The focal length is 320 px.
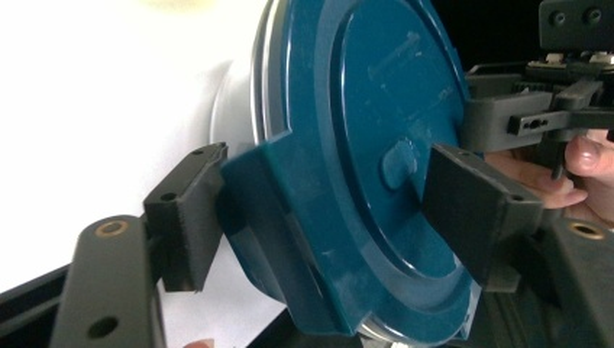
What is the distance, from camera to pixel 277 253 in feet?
0.23

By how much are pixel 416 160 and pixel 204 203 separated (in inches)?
2.65

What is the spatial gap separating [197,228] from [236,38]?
120 mm

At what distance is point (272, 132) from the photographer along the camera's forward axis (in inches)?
2.80

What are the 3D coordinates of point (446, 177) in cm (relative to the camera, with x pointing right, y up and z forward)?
(3.9, -0.1, 8.7)

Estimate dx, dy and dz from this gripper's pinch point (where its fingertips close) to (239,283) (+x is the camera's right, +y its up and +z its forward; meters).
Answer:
(-0.033, -0.051, 0.025)

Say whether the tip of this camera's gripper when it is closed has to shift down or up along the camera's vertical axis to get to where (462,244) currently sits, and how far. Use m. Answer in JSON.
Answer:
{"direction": "down", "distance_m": 0.023}

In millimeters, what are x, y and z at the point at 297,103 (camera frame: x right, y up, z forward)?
(-2, 16, 70)

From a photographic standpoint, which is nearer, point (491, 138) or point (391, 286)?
point (391, 286)

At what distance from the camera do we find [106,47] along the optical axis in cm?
11.5

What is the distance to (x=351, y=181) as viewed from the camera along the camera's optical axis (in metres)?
0.08

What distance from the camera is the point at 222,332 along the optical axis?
0.401 feet

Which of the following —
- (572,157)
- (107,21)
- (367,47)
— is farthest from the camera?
(572,157)

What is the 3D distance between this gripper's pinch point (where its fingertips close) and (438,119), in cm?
5.6

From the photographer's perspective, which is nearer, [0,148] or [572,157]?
[0,148]

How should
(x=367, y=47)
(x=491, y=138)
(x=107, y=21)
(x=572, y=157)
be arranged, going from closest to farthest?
(x=367, y=47)
(x=107, y=21)
(x=491, y=138)
(x=572, y=157)

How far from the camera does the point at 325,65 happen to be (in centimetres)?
8.0

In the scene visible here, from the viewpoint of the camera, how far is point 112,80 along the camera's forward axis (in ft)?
0.38

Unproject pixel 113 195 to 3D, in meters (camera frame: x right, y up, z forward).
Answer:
(-0.066, -0.007, 0.106)

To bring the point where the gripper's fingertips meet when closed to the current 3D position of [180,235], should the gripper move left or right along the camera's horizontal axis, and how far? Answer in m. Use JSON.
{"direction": "left", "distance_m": 0.033}

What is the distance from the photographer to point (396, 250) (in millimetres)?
86

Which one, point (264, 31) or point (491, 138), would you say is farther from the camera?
point (491, 138)

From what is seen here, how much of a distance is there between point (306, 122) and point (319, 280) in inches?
1.36

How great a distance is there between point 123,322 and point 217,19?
149mm

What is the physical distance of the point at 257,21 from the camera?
174mm

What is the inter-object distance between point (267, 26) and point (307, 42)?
1.4cm

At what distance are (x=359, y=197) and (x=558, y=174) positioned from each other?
167 mm
